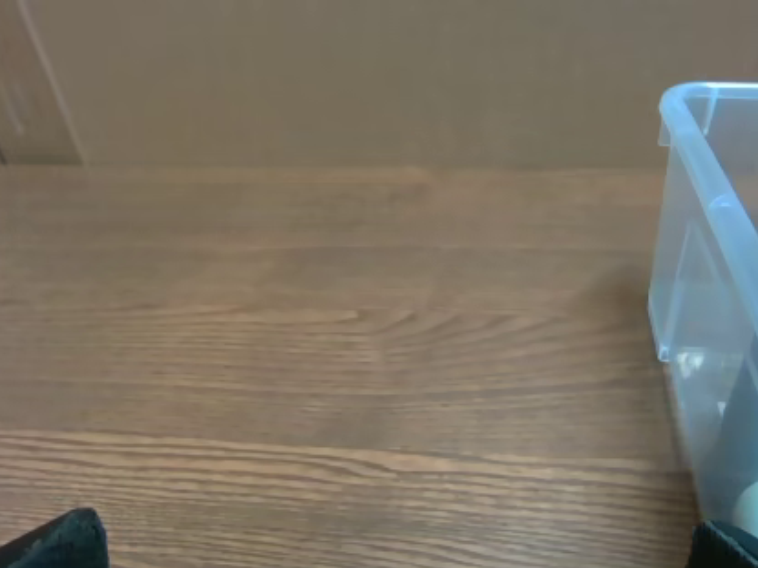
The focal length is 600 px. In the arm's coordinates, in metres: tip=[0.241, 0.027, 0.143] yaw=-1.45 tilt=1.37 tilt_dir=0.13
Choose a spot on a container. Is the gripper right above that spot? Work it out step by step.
Container: at (722, 210)
Where the gripper would land: below the image
Error right in the image ≈ 0.129 m
Error up in the image ≈ 0.165 m
Image right, in the arm's axes = (cos(yaw), sin(yaw)) = (cos(-1.45), sin(-1.45)) = (0.121, -0.993)
Image up, in the arm's axes = (-sin(yaw), cos(yaw)) = (0.993, 0.121)
Move = error right × image right + error up × image up = 0.129 × (0.121, -0.993) + 0.165 × (0.993, 0.121) = (0.179, -0.108) m
Target = tip + move = (0.241, 0.027) + (0.179, -0.108) = (0.420, -0.081) m
Distance to move = √(0.179² + (-0.108)²) = 0.209 m
Lined up (within 0.02 m)? 0.209 ≥ 0.02, so no
